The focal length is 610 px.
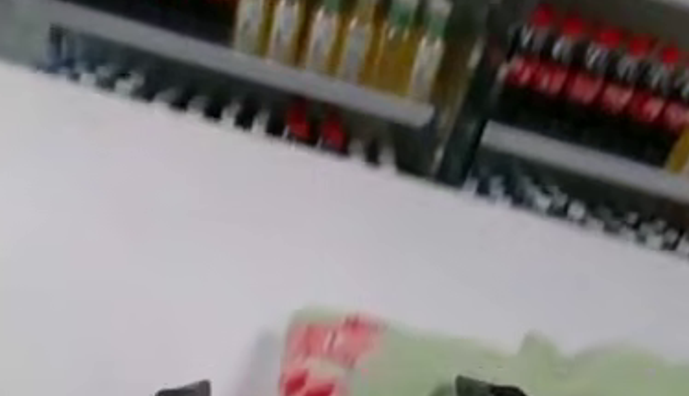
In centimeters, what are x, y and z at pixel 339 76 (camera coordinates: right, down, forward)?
(-1.2, -24.4, 126.0)

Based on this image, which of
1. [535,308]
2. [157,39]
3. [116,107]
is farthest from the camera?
[157,39]

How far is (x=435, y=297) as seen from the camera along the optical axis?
399 mm

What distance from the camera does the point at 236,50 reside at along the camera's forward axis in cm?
121.7

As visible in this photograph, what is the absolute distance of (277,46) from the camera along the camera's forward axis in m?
1.234

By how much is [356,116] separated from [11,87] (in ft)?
3.444

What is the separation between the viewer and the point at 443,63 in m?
1.261

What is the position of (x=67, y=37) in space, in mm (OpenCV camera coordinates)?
(-679, -391, 1470)

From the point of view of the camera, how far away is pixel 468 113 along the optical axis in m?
1.192

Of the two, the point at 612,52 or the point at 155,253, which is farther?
the point at 612,52

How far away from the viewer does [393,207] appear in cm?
51.3

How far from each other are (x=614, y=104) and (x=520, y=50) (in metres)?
0.232

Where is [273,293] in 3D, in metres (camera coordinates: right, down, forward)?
(-0.041, 0.055, 0.347)

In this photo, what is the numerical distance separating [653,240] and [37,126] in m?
1.336

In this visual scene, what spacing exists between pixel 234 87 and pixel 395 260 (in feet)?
3.753

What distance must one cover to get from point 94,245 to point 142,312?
6.2 centimetres

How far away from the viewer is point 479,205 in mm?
579

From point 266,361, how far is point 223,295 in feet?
0.175

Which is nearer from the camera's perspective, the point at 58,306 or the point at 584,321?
the point at 58,306

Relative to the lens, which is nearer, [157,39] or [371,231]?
[371,231]

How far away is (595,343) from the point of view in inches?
16.09

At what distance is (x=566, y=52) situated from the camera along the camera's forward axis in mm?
1276

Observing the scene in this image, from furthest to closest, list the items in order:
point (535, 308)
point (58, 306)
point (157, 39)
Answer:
point (157, 39)
point (535, 308)
point (58, 306)
